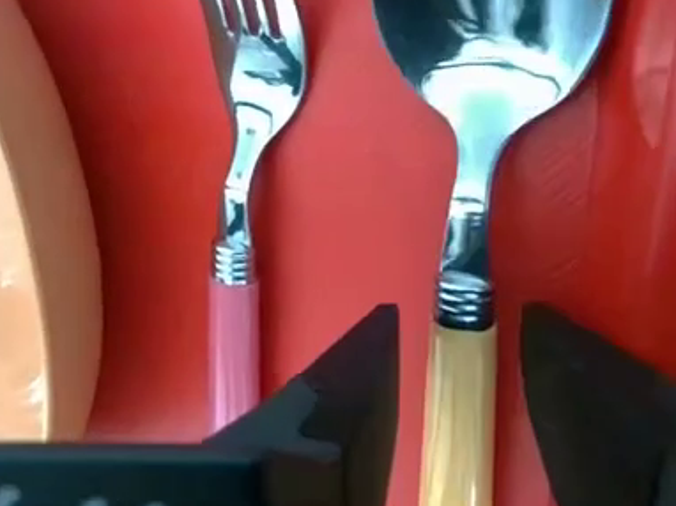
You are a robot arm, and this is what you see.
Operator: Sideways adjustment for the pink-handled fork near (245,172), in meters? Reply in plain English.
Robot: Lining my fingers up with the pink-handled fork near (245,172) takes a sideways move of 0.046 m left.
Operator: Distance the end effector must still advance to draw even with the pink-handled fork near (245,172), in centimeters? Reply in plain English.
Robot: Along where the gripper points, the separation between its tips and the pink-handled fork near (245,172) is 3.2 cm.
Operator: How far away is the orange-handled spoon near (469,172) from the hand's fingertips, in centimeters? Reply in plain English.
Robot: Right now, the orange-handled spoon near (469,172) is 2.9 cm from the gripper tips.
